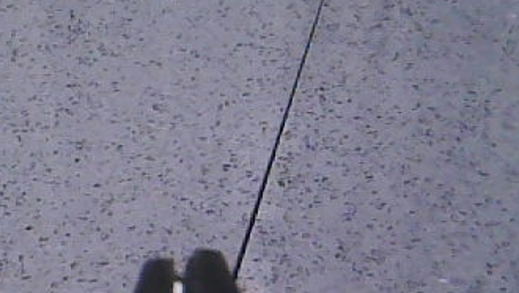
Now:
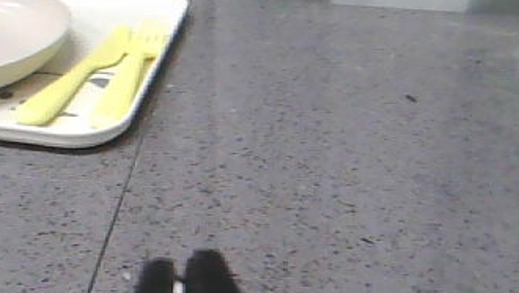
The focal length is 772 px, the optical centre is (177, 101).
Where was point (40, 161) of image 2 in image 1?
out of view
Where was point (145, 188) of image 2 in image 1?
[343, 3]
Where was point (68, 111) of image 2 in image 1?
out of view
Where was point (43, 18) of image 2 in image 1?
out of view
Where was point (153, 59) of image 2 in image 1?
out of view
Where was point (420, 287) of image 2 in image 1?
out of view
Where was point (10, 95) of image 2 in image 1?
out of view
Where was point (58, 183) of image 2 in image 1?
out of view
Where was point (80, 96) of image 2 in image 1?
out of view
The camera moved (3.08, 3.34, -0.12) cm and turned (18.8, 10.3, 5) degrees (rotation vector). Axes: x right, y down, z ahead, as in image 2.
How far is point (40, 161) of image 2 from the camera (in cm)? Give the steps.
In image 1: out of view, so can't triangulate
Depth: about 43.0 cm
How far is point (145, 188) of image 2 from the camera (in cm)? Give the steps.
In image 1: (343, 3)
Lens distortion: small
With the camera's turn undone = (343, 3) rotated by (-18.8, -10.3, -5) degrees = (204, 251)
Parallax in y = 251 - 188 = 63 px
Pixels from centre = 251 - 101 = 150 px
Depth = (focal length * move down - pixels from centre * move ahead) / parallax = (772 * 3.34 - 150 * (-0.12)) / 63 = (2578.48 - (-18)) / 63 = 2596.48 / 63 = 41.2 cm
